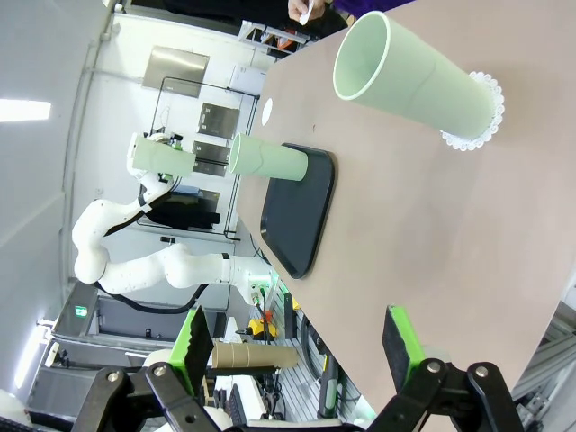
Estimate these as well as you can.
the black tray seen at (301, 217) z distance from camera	27.1 inches.
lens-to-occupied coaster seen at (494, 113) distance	11.2 inches.
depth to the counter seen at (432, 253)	13.9 inches.
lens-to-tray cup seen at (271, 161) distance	26.1 inches.
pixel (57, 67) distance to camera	98.2 inches.
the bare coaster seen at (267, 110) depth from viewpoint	42.4 inches.
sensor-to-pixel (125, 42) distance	139.1 inches.
